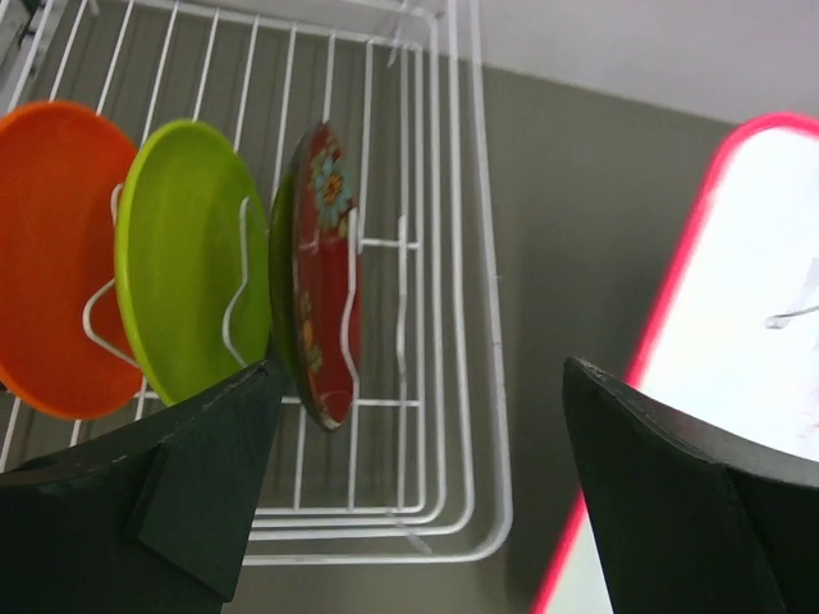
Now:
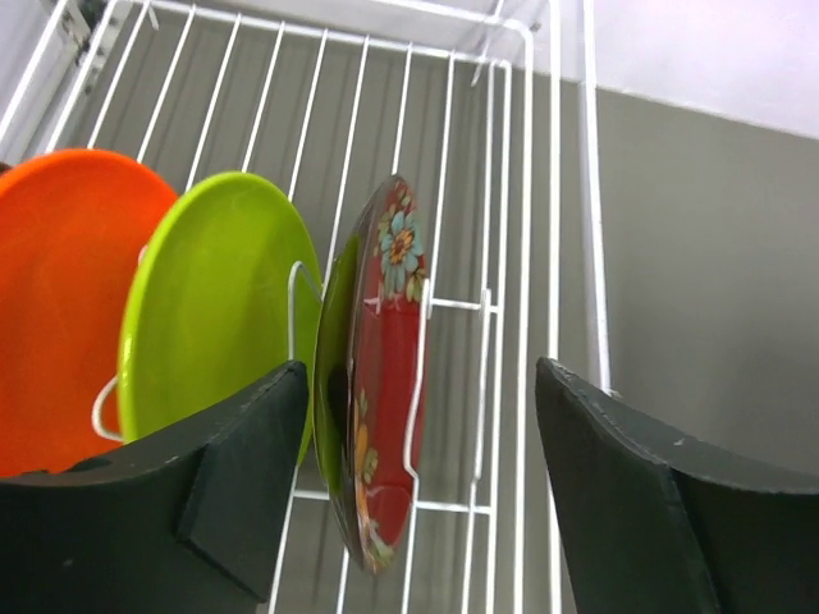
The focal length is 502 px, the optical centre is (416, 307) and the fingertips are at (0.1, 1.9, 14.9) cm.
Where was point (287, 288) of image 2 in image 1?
[239, 218]
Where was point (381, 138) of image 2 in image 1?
[312, 111]
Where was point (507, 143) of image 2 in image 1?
[420, 115]
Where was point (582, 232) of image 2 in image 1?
[476, 184]
